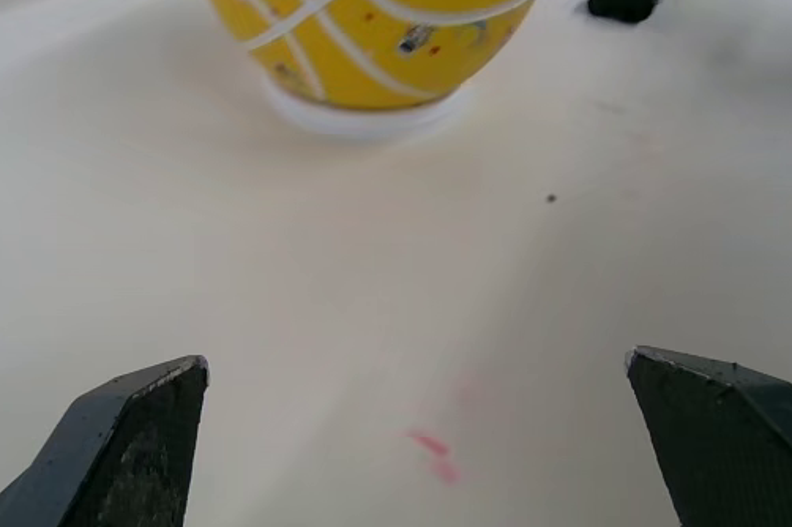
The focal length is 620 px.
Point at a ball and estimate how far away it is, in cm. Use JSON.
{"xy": [362, 19], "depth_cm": 25.0}
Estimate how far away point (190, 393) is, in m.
0.094
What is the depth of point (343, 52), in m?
0.263
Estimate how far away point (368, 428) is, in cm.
20.6
